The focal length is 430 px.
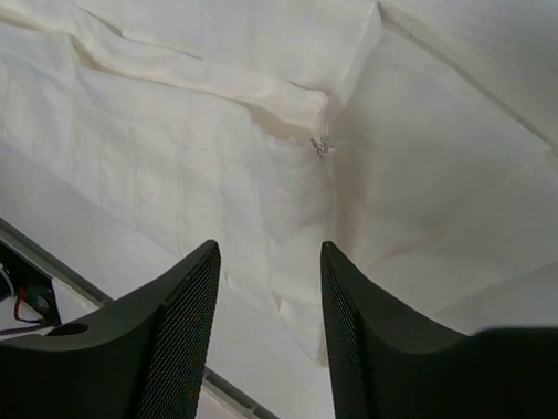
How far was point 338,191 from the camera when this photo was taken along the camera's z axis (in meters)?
0.238

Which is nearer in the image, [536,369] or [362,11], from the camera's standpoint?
[536,369]

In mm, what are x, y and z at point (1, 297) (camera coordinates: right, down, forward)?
(-353, 112, 554)

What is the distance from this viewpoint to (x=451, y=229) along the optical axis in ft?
0.698

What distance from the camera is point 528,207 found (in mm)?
187

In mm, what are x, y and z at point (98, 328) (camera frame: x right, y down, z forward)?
(-31, 21, 76)

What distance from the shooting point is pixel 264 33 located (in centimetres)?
21.2

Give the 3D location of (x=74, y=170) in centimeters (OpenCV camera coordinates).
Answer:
(-16.3, -3.1, 34.6)

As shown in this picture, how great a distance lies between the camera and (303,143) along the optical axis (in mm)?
199

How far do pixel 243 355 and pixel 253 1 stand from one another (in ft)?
0.929

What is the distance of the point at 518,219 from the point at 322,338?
13.0 centimetres

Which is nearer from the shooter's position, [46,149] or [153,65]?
[153,65]

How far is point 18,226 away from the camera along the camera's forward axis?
507 mm

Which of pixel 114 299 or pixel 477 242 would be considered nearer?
pixel 477 242

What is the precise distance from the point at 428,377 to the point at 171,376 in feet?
0.198

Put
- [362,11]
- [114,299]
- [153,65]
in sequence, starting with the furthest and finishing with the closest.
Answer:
[114,299] > [153,65] > [362,11]

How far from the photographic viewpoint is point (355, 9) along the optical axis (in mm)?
184

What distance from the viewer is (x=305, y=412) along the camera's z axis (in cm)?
36.8

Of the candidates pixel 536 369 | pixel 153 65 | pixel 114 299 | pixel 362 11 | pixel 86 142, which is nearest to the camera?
pixel 536 369

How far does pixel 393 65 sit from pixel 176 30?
12.4 cm

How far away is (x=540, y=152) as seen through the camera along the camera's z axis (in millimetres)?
174

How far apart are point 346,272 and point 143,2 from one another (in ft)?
0.675

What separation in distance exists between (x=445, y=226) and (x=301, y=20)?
0.121 meters
